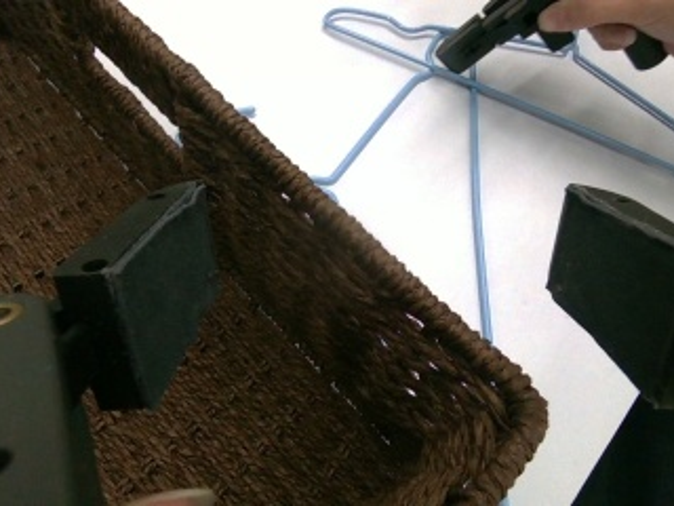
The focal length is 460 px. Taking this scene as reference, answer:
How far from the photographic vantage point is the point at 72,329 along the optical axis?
0.234 feet

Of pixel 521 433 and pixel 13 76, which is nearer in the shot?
pixel 521 433

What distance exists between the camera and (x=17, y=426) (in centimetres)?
5.2

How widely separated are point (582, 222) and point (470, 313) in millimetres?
163

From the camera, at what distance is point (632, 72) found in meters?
0.397

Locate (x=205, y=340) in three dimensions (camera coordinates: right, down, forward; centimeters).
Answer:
(-6.2, 4.1, 21.8)

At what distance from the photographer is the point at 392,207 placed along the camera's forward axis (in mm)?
280

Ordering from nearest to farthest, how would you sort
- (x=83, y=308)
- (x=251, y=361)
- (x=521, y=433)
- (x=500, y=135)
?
(x=83, y=308), (x=521, y=433), (x=251, y=361), (x=500, y=135)

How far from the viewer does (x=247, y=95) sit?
1.025ft

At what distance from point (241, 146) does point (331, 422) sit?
0.425 ft

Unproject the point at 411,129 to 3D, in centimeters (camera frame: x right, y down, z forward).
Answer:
(5.3, -8.7, 31.8)

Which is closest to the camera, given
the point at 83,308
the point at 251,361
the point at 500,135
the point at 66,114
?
the point at 83,308

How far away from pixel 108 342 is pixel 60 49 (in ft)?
0.705

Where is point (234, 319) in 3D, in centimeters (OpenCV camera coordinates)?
(-5.0, 3.2, 22.5)

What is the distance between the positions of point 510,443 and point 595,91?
0.374 metres

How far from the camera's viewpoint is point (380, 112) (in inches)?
12.67

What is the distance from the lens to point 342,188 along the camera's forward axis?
28.2cm

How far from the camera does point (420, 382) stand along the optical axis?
0.134m

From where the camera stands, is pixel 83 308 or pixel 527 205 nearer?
pixel 83 308

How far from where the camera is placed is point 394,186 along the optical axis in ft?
0.948

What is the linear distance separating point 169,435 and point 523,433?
15.0 centimetres

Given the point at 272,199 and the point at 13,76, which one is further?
the point at 13,76
